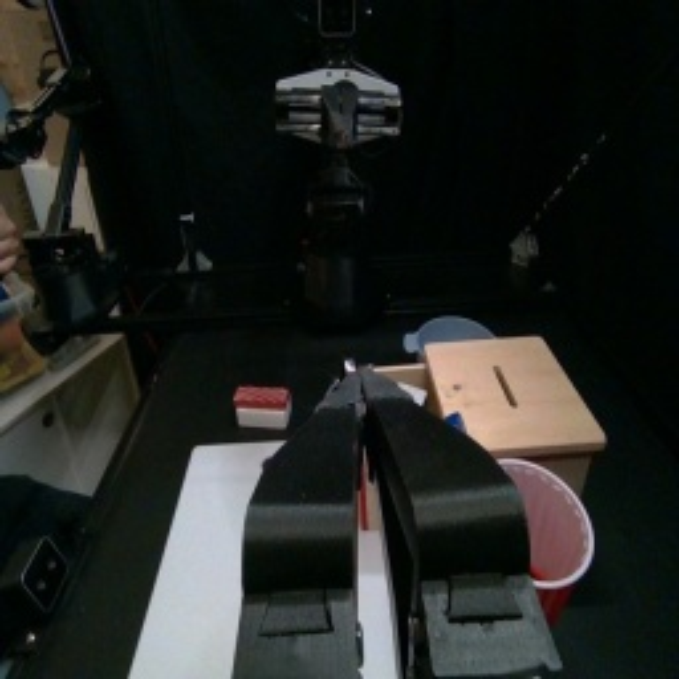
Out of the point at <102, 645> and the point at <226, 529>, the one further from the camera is the point at <226, 529>.
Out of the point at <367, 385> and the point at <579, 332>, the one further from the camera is the point at <579, 332>.
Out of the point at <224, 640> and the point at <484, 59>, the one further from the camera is the point at <484, 59>.
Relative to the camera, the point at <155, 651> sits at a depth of 0.36 metres.
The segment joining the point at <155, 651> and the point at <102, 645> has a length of 0.05 metres.
